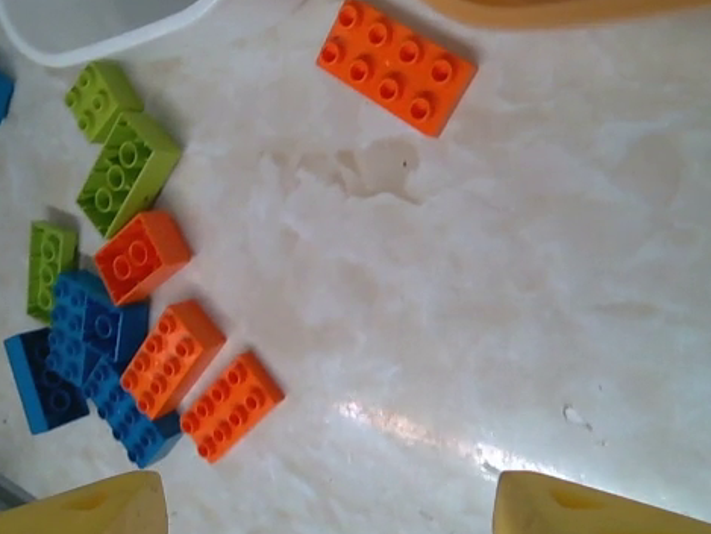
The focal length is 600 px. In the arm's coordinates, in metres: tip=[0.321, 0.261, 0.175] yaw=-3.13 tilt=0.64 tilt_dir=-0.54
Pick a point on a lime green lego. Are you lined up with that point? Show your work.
Lime green lego: pixel (135, 163)
Where the gripper would land if lowered vertically: (552, 316)
Offset right in the picture ~ -0.203 m
Offset up in the picture ~ 0.064 m
Picture right, in the arm's axes = (cos(yaw), sin(yaw)) = (cos(-3.13), sin(-3.13)) = (-1.000, -0.012)
Picture up, in the arm's axes = (-sin(yaw), cos(yaw)) = (0.012, -1.000)
Move = offset right * picture right + offset up * picture up = -0.203 * (-1.000, -0.012) + 0.064 * (0.012, -1.000) = (0.204, -0.062) m
New position = tip + move = (0.321, 0.261) + (0.204, -0.062) = (0.525, 0.199) m
Length of the move = sqrt(0.204**2 + (-0.062)**2) = 0.213 m
Lined up (within 0.02 m)? 0.213 >= 0.02, so no
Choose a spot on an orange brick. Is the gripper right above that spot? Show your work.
Orange brick: pixel (185, 340)
Where the gripper would land if lowered vertically: (552, 316)
Offset right in the picture ~ -0.174 m
Offset up in the picture ~ -0.026 m
Picture right, in the arm's axes = (cos(yaw), sin(yaw)) = (cos(-3.13), sin(-3.13)) = (-1.000, -0.012)
Picture up, in the arm's axes = (-sin(yaw), cos(yaw)) = (0.012, -1.000)
Move = offset right * picture right + offset up * picture up = -0.174 * (-1.000, -0.012) + (-0.026) * (0.012, -1.000) = (0.174, 0.028) m
New position = tip + move = (0.321, 0.261) + (0.174, 0.028) = (0.495, 0.289) m
Length of the move = sqrt(0.174**2 + 0.028**2) = 0.176 m
Lined up (within 0.02 m)? 0.176 >= 0.02, so no
